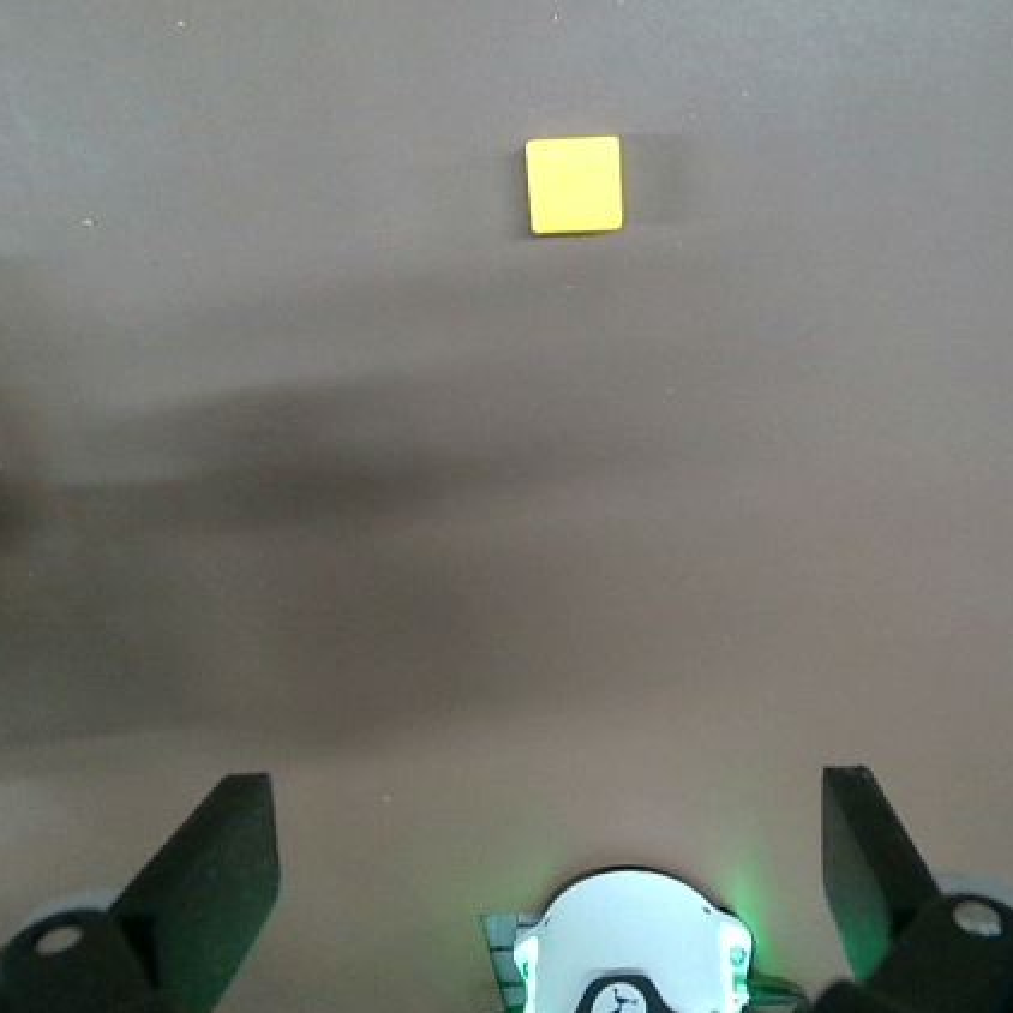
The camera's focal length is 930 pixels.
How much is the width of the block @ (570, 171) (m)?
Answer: Roughly 0.049 meters.
